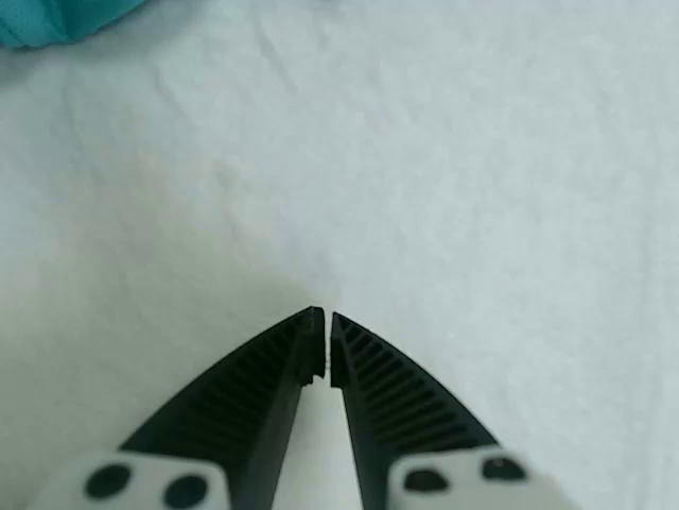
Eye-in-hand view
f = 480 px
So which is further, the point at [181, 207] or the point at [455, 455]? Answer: The point at [181, 207]
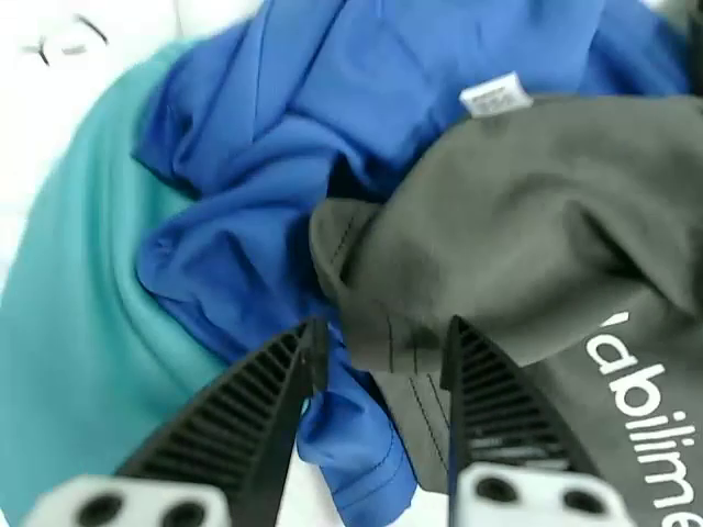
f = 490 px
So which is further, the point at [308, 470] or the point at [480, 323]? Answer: The point at [308, 470]
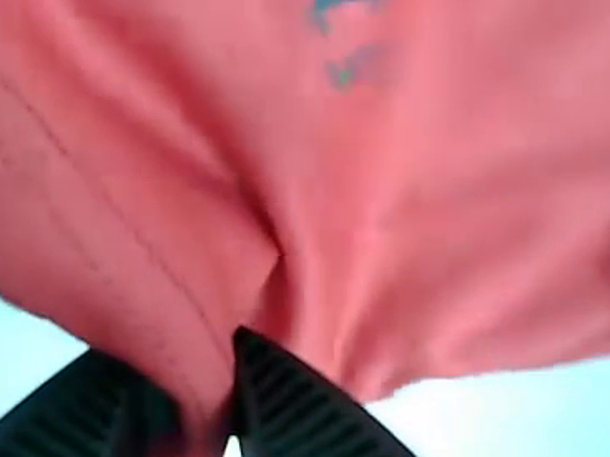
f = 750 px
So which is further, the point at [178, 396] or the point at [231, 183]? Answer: The point at [231, 183]
